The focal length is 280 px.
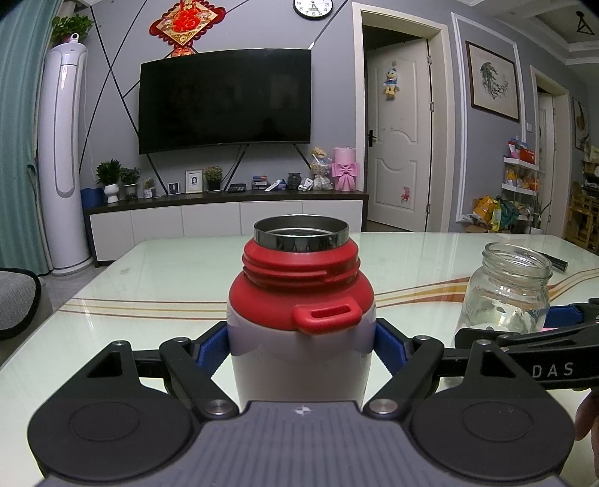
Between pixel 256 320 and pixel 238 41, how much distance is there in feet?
6.909

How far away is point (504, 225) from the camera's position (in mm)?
1895

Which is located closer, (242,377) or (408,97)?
(242,377)

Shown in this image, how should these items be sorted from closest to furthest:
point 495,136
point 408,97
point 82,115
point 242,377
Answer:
point 242,377, point 82,115, point 495,136, point 408,97

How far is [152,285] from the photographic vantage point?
0.382 metres

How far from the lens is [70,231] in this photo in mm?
1463

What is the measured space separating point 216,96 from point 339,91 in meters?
0.836

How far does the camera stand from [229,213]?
160.0cm

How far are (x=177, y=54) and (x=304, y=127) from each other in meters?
1.110

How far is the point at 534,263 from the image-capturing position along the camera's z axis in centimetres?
14.5

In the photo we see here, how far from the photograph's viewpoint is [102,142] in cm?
158.6

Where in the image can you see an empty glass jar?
(509, 296)

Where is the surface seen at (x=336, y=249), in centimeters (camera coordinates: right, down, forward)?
(1.4, -0.4, 11.4)

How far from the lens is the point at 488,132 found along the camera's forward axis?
6.051ft

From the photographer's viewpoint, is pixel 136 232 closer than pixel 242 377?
No

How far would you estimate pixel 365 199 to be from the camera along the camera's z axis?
1.653 metres

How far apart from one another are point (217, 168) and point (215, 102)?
458 millimetres

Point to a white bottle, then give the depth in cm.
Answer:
[301, 360], 11.0 cm

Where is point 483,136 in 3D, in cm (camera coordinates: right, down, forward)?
(156.0, -105.1, 185.4)

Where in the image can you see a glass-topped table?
[150,285]
